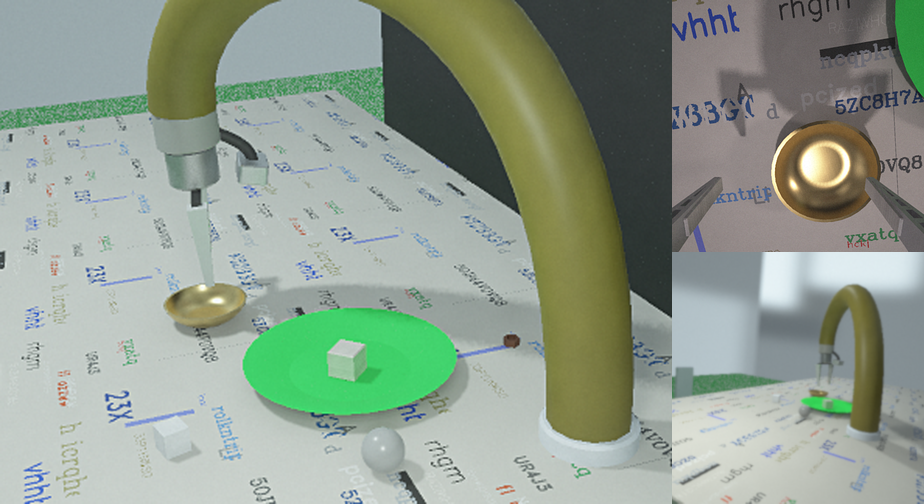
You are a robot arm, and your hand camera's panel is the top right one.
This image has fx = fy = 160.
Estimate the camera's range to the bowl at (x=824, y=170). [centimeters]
17.0 cm

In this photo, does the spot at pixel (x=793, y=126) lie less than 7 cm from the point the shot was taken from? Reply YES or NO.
NO

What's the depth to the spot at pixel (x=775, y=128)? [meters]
0.166 m

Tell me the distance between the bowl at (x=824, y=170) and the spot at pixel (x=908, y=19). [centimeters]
15.3 cm

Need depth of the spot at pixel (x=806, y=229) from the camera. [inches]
7.3 in

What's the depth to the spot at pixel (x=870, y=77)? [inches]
6.2 in

